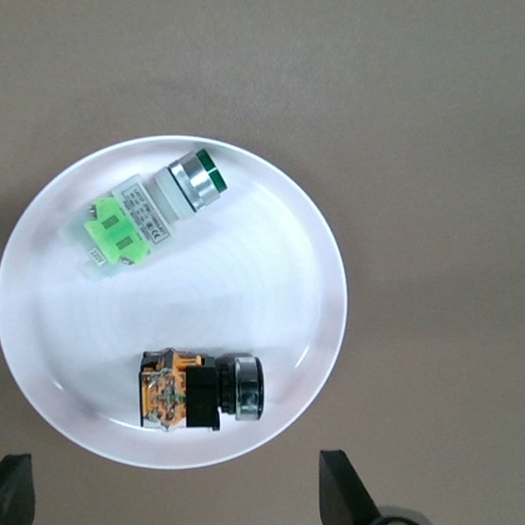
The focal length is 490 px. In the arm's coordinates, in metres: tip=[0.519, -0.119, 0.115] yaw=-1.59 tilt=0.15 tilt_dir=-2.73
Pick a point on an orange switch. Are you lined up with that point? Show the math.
Orange switch: at (201, 389)
Where the gripper would land: (173, 335)
Error right in the picture ≈ 0.014 m
Error up in the picture ≈ -0.021 m
Picture right, in the arm's axes = (cos(yaw), sin(yaw)) = (cos(-1.59), sin(-1.59)) = (-0.019, -1.000)
Picture up, in the arm's axes = (-sin(yaw), cos(yaw)) = (1.000, -0.019)
Move = error right · picture right + error up · picture up = 0.014 · (-0.019, -1.000) + (-0.021) · (1.000, -0.019) = (-0.021, -0.014) m
Goal = tip + move = (0.519, -0.119) + (-0.021, -0.014) = (0.498, -0.133) m
Length of the move = √((-0.021)² + (-0.014)²) = 0.025 m
Lined up (within 0.02 m)? 0.025 ≥ 0.02, so no
